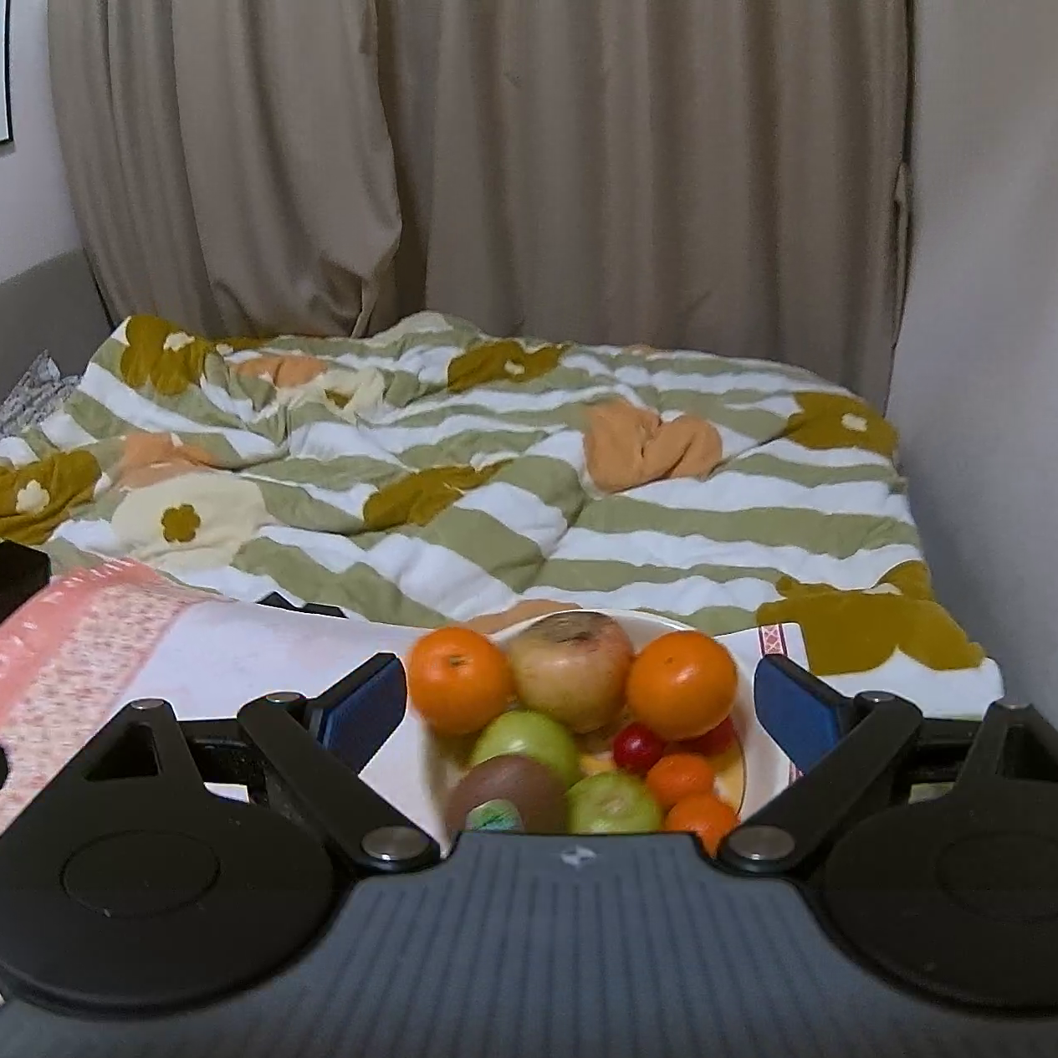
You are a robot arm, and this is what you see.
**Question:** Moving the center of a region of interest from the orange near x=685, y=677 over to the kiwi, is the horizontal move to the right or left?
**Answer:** Left.

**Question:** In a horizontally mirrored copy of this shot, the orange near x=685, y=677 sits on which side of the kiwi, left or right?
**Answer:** Left.

